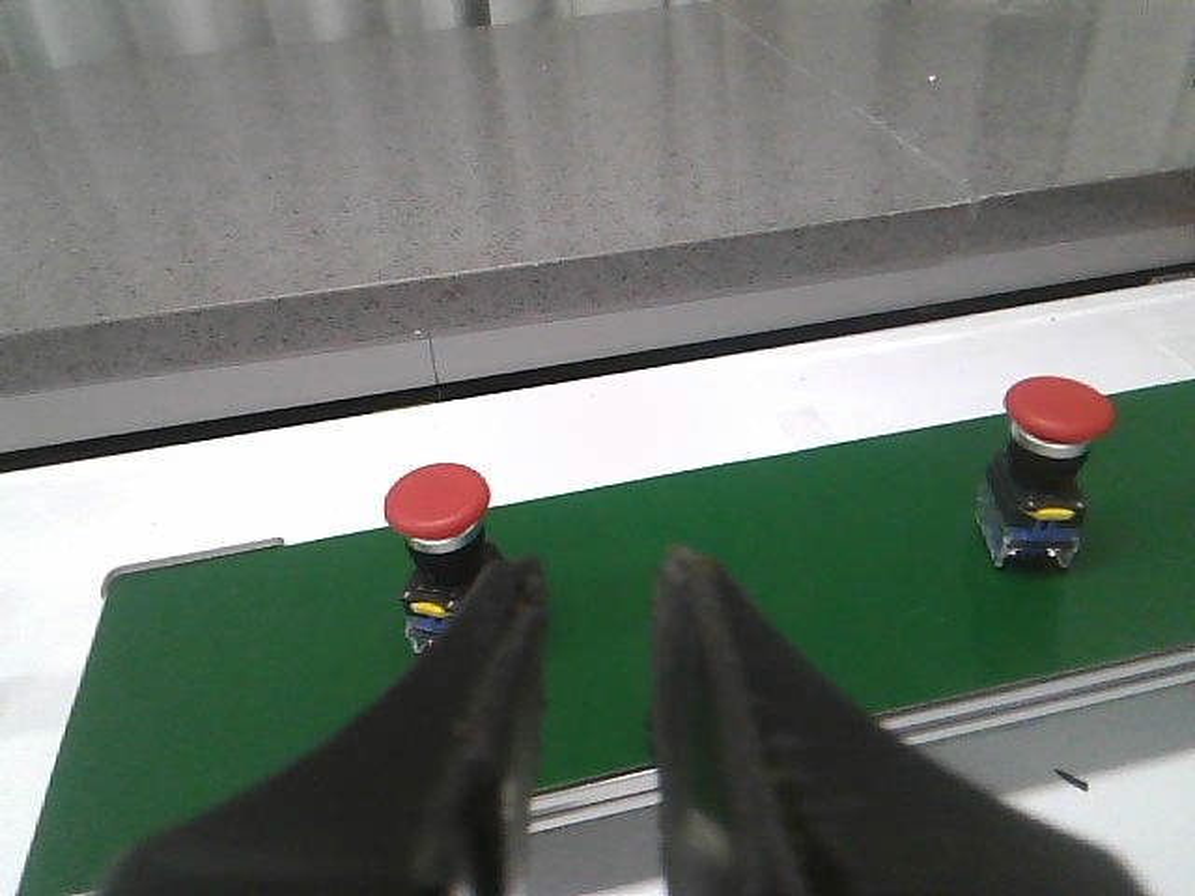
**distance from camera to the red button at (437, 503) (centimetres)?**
31.2 cm.

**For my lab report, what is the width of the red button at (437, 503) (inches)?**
1.4 in.

